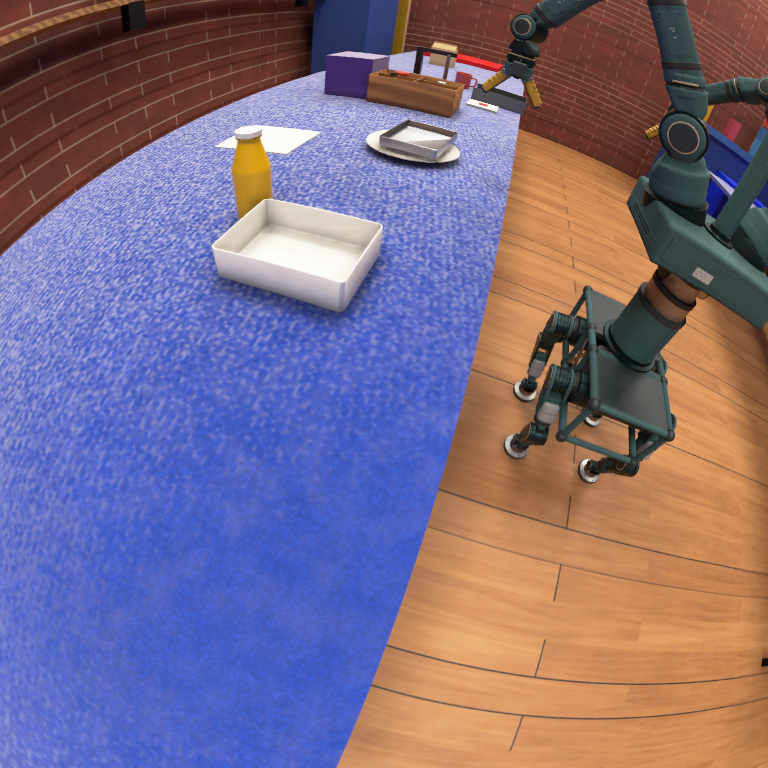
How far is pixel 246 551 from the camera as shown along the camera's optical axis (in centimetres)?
33.5

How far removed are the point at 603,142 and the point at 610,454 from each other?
14.546 ft

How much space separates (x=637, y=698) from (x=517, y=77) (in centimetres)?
188.4

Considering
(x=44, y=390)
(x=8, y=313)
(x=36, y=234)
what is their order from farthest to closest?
(x=36, y=234) > (x=8, y=313) > (x=44, y=390)

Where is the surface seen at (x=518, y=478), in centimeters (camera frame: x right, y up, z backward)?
(46.6, -32.8, -122.8)

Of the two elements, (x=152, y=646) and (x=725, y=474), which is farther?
(x=725, y=474)

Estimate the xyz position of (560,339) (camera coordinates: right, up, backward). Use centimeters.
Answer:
(58.1, 14.7, -114.8)

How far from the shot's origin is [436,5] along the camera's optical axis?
2.712 metres

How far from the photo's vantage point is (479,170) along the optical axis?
88.2cm

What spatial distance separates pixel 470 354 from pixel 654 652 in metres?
1.372

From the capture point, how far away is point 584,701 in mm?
788

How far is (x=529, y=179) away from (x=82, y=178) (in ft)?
10.435

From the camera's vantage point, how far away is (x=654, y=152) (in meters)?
3.154

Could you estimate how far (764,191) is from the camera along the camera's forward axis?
220.6cm

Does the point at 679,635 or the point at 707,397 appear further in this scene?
the point at 707,397

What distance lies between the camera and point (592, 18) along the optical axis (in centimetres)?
223.3

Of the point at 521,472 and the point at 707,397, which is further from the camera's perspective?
the point at 707,397

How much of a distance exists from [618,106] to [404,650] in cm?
519.7

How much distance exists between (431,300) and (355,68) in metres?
1.248

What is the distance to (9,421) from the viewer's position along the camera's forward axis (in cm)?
35.5

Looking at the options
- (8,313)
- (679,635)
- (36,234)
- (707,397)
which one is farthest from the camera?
(707,397)

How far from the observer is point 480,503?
116.6cm

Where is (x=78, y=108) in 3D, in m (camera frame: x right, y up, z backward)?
(-1.492, 1.345, -1.055)
